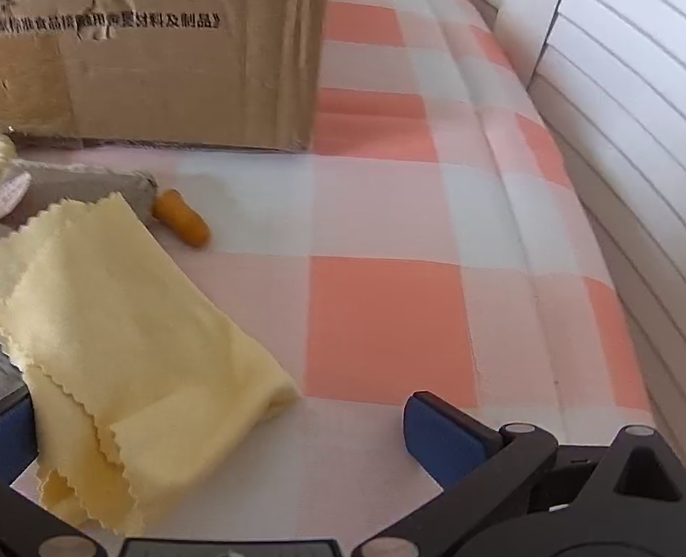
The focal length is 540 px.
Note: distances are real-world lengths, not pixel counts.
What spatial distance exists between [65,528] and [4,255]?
0.087 m

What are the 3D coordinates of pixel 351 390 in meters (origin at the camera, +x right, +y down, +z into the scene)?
(0.003, 0.033, 0.162)

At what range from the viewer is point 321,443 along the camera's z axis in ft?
0.494

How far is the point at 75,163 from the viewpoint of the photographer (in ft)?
0.677

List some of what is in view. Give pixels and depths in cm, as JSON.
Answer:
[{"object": "yellow cloth", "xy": [132, 343], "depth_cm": 11.4}, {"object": "orange earplug", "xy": [183, 218], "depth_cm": 18.5}, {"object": "cardboard box", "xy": [176, 72], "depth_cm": 18.5}]

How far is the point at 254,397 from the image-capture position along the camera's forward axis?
0.414 feet

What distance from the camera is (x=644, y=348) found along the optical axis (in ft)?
1.062

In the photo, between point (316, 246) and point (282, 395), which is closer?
point (282, 395)

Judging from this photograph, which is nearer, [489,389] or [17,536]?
[17,536]

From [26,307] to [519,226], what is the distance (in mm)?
185

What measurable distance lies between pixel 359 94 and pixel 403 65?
1.82 inches

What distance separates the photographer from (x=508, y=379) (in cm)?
17.3

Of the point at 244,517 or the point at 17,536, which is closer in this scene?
the point at 17,536

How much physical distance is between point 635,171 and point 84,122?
1.009 feet

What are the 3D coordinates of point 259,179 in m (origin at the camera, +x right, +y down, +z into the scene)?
(-0.033, -0.040, 0.214)

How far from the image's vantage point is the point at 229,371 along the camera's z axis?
0.405 ft

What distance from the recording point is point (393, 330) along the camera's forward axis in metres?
0.178

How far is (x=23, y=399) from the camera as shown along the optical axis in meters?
0.099
